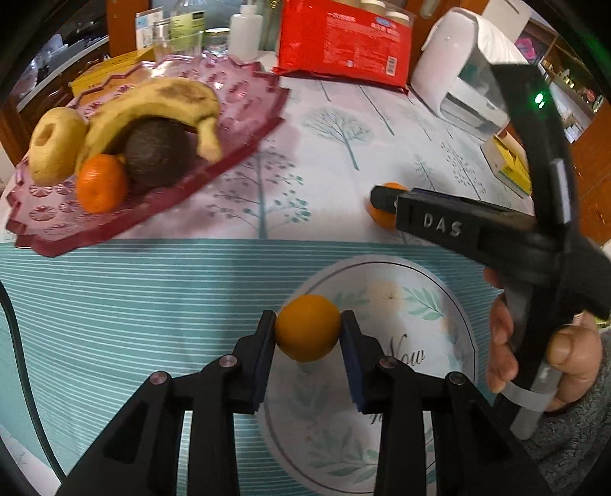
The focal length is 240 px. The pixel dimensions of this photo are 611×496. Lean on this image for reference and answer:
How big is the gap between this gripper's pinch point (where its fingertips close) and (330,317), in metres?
0.026

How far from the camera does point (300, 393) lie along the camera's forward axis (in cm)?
13.3

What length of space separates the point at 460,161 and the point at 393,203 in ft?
0.969

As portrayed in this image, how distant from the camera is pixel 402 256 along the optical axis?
0.643 ft

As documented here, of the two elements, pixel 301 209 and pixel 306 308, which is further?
pixel 301 209

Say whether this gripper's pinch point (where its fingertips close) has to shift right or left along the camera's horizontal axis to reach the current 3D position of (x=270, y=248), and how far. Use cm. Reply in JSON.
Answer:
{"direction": "left", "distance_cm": 2.5}

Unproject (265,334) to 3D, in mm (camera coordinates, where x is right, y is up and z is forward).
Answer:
(-17, -33, 99)

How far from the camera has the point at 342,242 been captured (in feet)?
0.616

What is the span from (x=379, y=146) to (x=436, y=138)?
0.171 meters

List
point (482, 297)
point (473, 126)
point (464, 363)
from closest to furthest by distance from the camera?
point (464, 363) → point (482, 297) → point (473, 126)

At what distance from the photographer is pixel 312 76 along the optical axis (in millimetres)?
333

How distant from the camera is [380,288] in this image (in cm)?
17.8

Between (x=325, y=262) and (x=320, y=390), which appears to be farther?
(x=325, y=262)

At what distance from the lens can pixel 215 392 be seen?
0.063 m

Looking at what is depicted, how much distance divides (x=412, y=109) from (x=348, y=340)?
47.1 centimetres

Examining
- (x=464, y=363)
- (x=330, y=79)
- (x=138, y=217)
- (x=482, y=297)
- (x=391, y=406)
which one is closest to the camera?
(x=391, y=406)

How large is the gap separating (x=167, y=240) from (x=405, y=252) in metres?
0.199

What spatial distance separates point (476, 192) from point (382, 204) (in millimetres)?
252

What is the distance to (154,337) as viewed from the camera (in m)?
0.126

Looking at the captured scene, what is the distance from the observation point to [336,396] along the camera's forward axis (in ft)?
0.447

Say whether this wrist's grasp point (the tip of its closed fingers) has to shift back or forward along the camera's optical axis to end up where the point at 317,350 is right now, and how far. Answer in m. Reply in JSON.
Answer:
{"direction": "back", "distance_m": 0.025}

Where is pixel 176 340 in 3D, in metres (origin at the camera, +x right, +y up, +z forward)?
(-0.082, -0.053, 0.129)

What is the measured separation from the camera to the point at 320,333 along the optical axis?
10.4cm

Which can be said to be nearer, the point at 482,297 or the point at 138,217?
the point at 138,217

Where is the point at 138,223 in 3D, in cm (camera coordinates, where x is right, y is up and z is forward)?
(-7.6, 1.6, 8.8)

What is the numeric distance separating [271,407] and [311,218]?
14.4cm

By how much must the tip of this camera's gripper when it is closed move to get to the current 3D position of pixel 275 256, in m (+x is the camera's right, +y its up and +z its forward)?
(-0.021, 0.036, 0.039)
